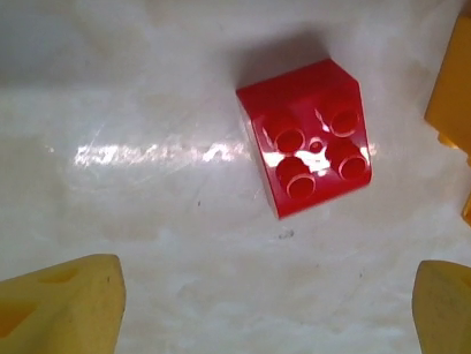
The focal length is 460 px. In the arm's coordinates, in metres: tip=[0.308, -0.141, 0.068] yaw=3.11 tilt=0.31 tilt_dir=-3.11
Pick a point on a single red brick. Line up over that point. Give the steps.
Single red brick: pixel (306, 137)
Spot straight below the gripper: (214, 150)
Offset right in the image: about 0.023 m
Offset up in the image: about 0.012 m
Image right, in the arm's axes = (cos(yaw), sin(yaw)) = (cos(3.11), sin(3.11)) = (-1.000, 0.032)
Image up, in the arm's axes = (-sin(yaw), cos(yaw)) = (-0.032, -1.000)
Move = offset right * image right + offset up * image up = 0.023 * (-1.000, 0.032) + 0.012 * (-0.032, -1.000) = (-0.023, -0.011) m
New position = tip + move = (0.308, -0.141) + (-0.023, -0.011) = (0.285, -0.152) m
Length of the move = sqrt((-0.023)^2 + (-0.011)^2) = 0.025 m
Lined up already (within 0.02 m)? 0.025 >= 0.02, so no
